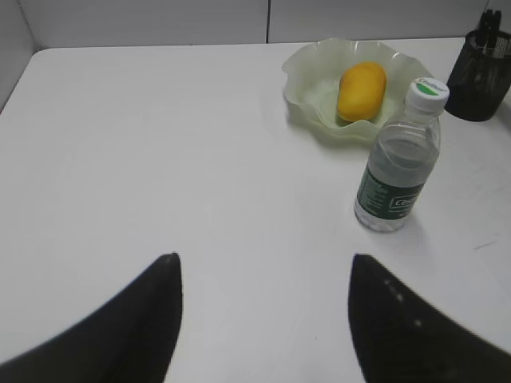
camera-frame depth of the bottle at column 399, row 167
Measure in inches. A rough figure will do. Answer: 14 inches
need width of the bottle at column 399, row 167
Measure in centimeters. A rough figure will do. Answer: 6 centimeters
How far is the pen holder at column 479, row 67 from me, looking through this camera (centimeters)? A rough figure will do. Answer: 52 centimeters
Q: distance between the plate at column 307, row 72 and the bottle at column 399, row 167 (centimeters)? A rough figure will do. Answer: 28 centimeters
